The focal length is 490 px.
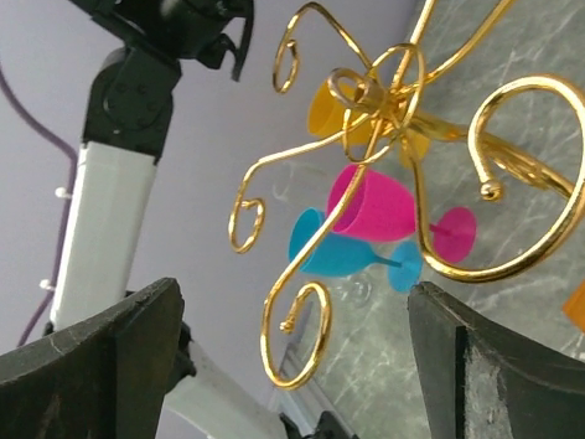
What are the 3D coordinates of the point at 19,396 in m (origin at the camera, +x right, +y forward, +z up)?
(-0.035, 0.063, -0.023)

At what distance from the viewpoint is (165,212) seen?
31.70 inches

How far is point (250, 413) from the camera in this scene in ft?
1.809

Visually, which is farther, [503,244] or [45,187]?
[45,187]

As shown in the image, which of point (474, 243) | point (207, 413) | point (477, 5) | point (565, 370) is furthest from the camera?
point (477, 5)

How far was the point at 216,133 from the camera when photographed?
0.807 m

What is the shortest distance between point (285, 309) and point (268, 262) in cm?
10.0

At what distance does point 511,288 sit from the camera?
511 millimetres

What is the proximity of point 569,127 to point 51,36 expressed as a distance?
0.683 meters

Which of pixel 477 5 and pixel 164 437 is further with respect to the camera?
pixel 164 437

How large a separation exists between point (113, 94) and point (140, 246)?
19.48 inches

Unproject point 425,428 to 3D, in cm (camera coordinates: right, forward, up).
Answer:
(15.9, 56.9, -25.0)

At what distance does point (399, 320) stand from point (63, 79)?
0.590m

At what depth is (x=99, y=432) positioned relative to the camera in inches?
3.45

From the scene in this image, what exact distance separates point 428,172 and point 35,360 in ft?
2.182

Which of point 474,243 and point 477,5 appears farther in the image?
point 477,5

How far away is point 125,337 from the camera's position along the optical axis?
3.91 inches

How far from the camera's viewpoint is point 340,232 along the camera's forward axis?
1.768 feet

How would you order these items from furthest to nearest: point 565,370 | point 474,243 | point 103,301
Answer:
point 474,243
point 103,301
point 565,370

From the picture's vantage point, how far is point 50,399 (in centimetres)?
7.1

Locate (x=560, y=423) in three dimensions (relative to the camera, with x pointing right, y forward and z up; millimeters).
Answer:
(35, 60, -26)

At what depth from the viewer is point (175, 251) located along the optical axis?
82.4 centimetres

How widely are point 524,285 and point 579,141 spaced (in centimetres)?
15.7
